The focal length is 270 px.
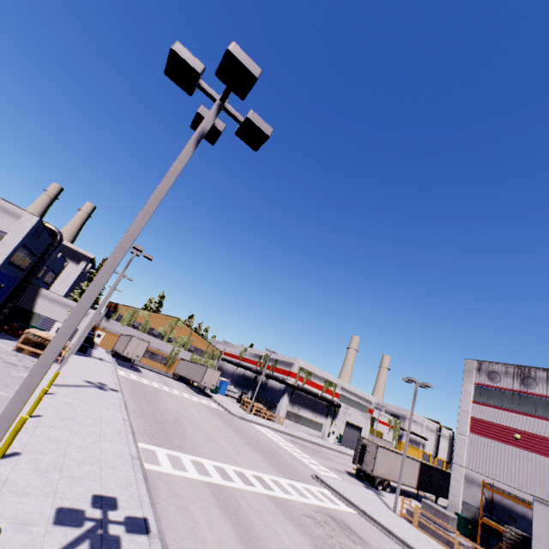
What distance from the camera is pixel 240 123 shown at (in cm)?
621

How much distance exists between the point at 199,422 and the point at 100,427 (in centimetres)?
1241

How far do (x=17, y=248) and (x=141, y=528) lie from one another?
2495cm

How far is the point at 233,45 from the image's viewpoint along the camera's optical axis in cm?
489

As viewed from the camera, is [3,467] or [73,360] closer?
[3,467]

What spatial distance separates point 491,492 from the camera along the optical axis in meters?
22.9

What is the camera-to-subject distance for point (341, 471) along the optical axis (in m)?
29.5

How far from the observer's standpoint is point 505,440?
78.2 feet

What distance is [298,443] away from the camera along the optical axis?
36.0 meters

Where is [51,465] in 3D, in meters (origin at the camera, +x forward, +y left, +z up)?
(8.91, 7.25, -6.19)

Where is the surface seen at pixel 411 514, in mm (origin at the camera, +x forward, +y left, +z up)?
(19875, -9906, -17360)

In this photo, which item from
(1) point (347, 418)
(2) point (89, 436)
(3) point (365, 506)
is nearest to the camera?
(2) point (89, 436)

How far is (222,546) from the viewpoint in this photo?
894cm

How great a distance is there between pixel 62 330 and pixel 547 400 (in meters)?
33.9

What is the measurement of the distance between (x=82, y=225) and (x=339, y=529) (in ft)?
257

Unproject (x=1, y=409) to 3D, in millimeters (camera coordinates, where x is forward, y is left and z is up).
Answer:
(11500, 11446, -5660)

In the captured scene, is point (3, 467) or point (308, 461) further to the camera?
point (308, 461)

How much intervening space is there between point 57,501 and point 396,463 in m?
31.8

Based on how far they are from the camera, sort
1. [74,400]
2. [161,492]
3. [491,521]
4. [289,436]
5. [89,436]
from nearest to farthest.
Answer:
[161,492] < [89,436] < [74,400] < [491,521] < [289,436]

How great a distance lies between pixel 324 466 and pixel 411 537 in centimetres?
1269

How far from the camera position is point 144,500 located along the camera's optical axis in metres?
9.09

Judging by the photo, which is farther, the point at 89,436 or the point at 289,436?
the point at 289,436

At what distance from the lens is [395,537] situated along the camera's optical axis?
16.1m
